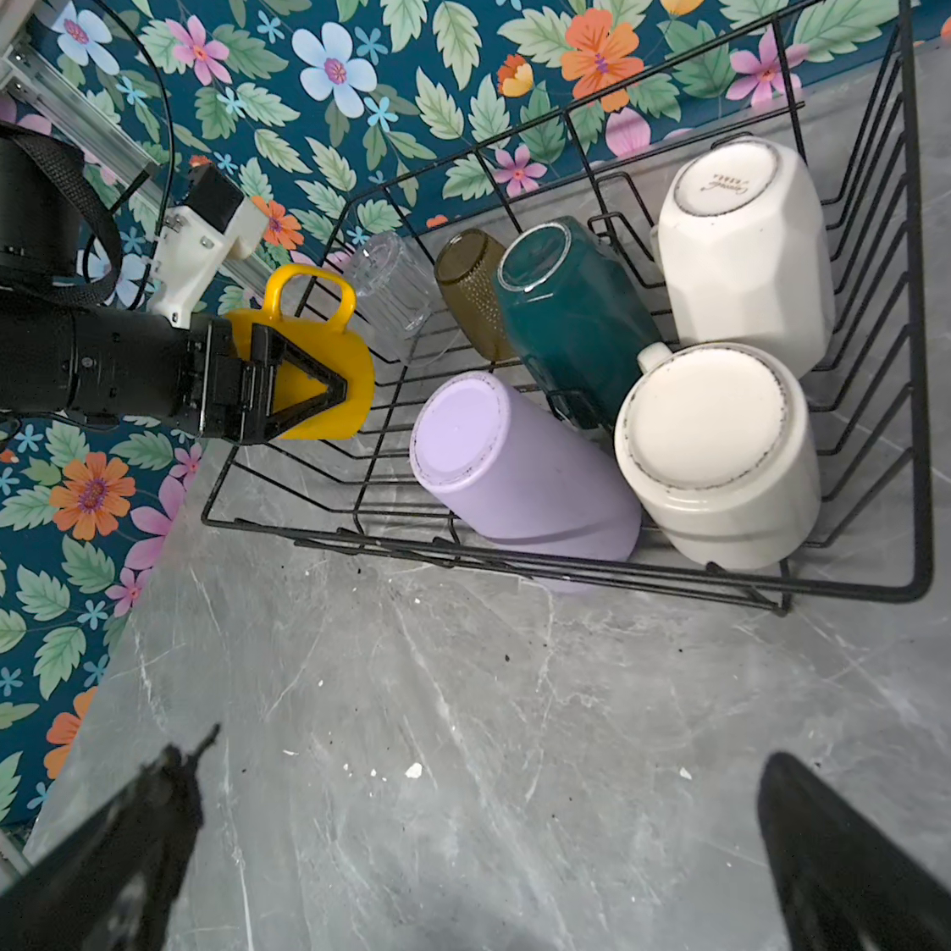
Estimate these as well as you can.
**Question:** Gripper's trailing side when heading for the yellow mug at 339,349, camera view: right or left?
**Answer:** Right

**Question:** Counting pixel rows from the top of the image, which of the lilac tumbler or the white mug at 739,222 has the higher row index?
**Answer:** The lilac tumbler

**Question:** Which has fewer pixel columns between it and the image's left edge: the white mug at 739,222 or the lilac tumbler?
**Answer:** The lilac tumbler

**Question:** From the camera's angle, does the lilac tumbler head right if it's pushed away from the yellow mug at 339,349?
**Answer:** Yes

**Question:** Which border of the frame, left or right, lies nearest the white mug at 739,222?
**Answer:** Right

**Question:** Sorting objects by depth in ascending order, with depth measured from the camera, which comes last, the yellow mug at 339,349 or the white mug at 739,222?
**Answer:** The yellow mug

